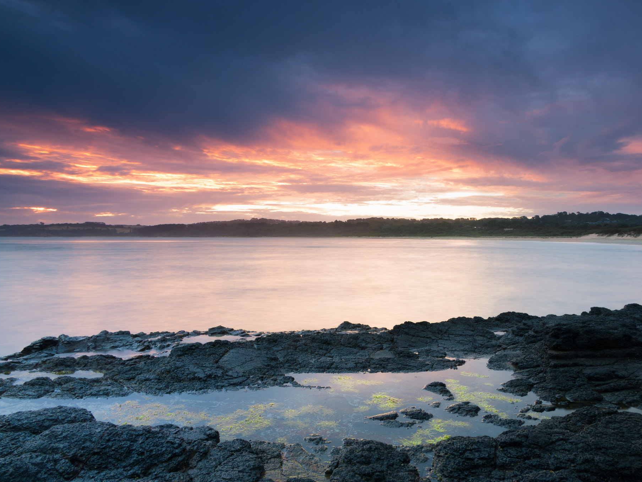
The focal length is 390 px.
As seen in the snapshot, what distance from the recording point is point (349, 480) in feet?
8.49

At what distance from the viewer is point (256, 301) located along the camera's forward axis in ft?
37.5

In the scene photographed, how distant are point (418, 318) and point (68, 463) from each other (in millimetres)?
7268

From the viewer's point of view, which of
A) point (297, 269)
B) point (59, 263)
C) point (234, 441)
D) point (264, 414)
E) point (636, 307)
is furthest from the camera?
point (59, 263)

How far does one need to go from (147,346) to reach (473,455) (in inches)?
209

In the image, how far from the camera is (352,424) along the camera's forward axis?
3.56m

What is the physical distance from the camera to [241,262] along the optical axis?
2633cm

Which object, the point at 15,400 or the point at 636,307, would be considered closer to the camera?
the point at 15,400

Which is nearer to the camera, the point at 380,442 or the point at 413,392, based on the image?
the point at 380,442

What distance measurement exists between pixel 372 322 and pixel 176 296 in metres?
6.87

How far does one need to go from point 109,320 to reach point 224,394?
6232 millimetres

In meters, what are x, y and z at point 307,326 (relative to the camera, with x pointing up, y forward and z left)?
(-1.78, 8.21, 0.28)

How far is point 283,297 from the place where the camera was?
11.9 m

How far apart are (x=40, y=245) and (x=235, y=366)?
65997mm

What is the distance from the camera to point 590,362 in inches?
178

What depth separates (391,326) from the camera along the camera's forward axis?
8.02 metres

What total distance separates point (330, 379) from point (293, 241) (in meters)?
74.4

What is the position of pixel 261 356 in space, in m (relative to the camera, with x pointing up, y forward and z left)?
(-1.56, 5.35, 0.80)

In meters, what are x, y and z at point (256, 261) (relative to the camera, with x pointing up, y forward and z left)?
(-1.43, 27.54, 4.46)

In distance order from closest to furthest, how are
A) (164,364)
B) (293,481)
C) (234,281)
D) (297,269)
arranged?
(293,481), (164,364), (234,281), (297,269)

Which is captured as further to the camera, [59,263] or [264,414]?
[59,263]

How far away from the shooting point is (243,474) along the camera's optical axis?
2704mm

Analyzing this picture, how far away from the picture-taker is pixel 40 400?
414 centimetres
